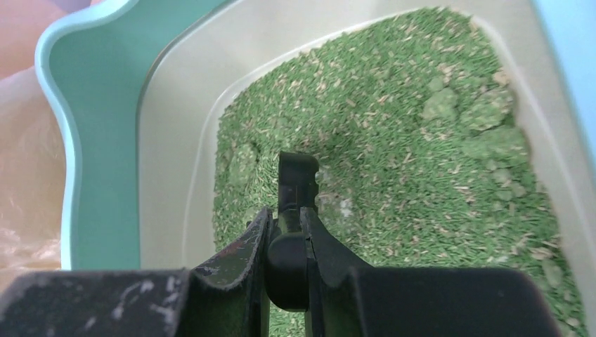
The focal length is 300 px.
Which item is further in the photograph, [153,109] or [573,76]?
[153,109]

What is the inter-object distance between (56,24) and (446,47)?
26.7 cm

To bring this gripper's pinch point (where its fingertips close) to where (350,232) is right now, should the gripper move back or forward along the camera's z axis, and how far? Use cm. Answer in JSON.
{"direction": "forward", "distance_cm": 11.1}

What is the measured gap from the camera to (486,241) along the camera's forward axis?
0.211m

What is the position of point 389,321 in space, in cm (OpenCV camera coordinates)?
(0.9, 1.5, 3.1)

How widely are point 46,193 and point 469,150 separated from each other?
0.302 m

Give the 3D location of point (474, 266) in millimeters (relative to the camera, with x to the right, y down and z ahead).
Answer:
(125, 68, 213)

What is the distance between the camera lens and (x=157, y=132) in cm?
31.5

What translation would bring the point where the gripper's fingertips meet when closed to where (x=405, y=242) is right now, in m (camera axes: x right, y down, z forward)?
(0.088, 0.036, 0.088)

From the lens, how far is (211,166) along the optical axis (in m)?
0.331

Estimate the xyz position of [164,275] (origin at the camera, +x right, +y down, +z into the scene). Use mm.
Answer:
(-15, 12, 34)

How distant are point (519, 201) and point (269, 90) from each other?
0.769 ft

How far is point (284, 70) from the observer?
30.6 cm

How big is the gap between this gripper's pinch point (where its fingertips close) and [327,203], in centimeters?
12.8

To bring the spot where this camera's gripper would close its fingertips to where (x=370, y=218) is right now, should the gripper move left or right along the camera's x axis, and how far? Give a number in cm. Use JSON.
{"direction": "right", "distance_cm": 6.4}

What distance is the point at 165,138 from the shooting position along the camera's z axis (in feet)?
1.064

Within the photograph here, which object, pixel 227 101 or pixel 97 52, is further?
pixel 227 101

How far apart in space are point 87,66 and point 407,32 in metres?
0.246

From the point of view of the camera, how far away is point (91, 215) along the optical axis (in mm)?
209

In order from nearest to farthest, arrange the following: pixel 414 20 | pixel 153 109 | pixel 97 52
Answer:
pixel 97 52 < pixel 414 20 < pixel 153 109

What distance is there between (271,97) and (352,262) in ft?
0.831

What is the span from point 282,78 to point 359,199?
0.143 m

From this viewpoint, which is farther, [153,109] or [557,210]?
[153,109]

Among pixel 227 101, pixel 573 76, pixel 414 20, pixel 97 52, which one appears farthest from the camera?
pixel 227 101

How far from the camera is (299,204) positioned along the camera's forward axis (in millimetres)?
192

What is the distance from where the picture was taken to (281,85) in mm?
307

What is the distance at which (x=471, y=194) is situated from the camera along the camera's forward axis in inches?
8.56
